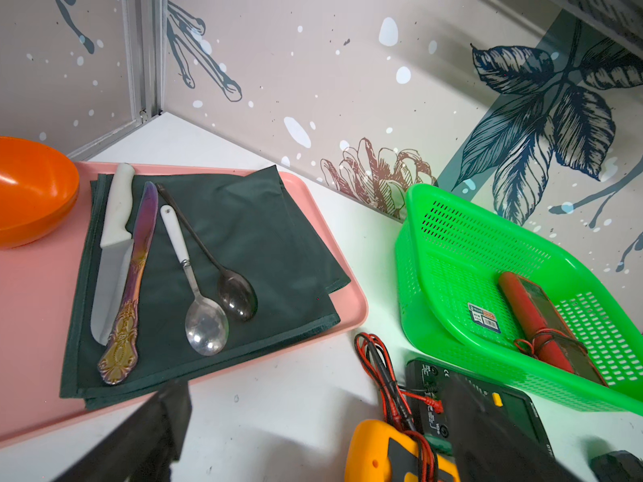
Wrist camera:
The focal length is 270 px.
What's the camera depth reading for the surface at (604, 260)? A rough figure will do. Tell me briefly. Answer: Roughly 0.58 m from the viewpoint.
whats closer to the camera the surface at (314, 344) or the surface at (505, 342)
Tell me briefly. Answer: Looks like the surface at (314, 344).
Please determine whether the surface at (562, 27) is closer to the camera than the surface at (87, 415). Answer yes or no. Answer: no
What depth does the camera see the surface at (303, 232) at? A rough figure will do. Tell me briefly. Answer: About 0.39 m from the camera.
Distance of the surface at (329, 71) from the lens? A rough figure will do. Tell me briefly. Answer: Looks like 0.44 m.
